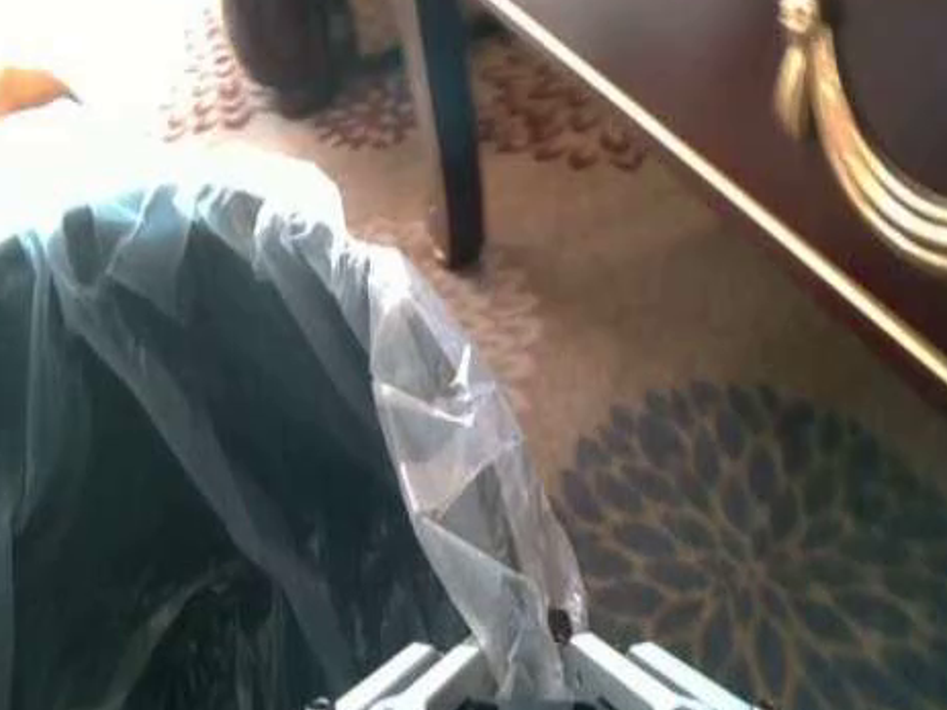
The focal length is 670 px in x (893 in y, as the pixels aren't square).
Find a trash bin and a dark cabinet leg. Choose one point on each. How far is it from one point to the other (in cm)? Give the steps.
Trash bin: at (172, 453), depth: about 20.3 cm
Dark cabinet leg: at (434, 37), depth: about 69.8 cm
Gap in the image plane: about 30.5 cm
Depth gap = 69.8 - 20.3 = 49.5 cm
Straight-line distance = sqrt(gap in the image plane^2 + depth gap^2) = sqrt(30.5^2 + 49.5^2) = 58.1 cm
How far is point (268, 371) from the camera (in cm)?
20.2
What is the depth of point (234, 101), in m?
1.24
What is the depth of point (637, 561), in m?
0.57
